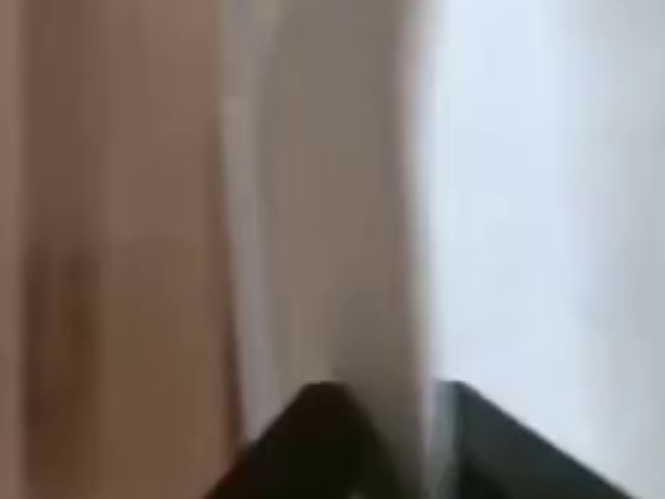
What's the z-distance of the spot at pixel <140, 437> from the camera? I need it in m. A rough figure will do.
Looking through the camera, the spot at pixel <140, 437> is about 0.21 m away.

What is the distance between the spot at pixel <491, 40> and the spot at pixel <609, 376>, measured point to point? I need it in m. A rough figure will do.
The 3D distance between the spot at pixel <491, 40> and the spot at pixel <609, 376> comes to 0.08 m.

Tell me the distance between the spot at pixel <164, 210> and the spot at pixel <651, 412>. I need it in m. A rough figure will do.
The straight-line distance between the spot at pixel <164, 210> and the spot at pixel <651, 412> is 0.11 m.

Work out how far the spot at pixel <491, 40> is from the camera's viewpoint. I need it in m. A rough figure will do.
The spot at pixel <491, 40> sits 0.20 m from the camera.

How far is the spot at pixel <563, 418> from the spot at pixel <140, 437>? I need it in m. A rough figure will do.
In the real scene, the spot at pixel <563, 418> and the spot at pixel <140, 437> are separated by 0.09 m, point to point.

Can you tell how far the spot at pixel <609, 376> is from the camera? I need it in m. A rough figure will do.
The distance from the camera to the spot at pixel <609, 376> comes out to 0.21 m.

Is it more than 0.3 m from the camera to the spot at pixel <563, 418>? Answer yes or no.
No

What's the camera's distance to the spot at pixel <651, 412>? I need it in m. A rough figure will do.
The spot at pixel <651, 412> appears at a camera distance of 0.21 m.

